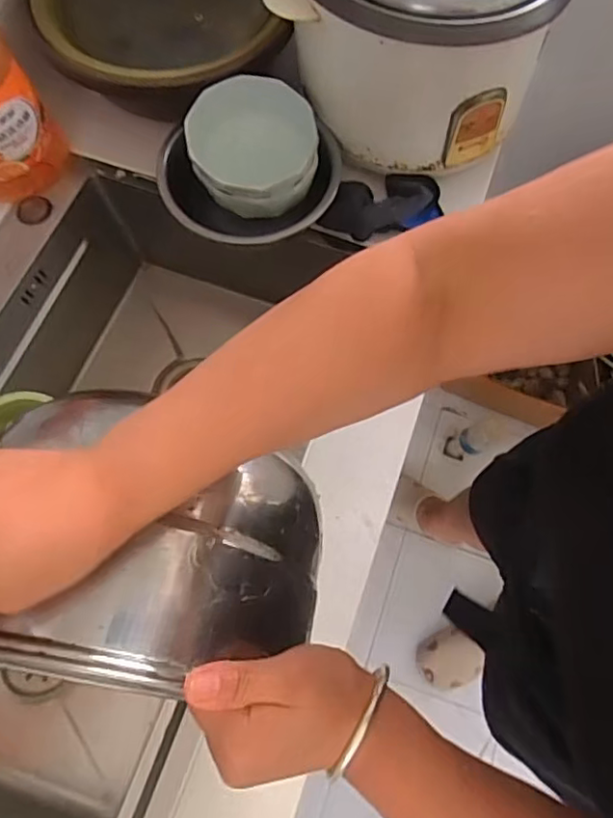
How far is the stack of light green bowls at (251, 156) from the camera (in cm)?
66.3
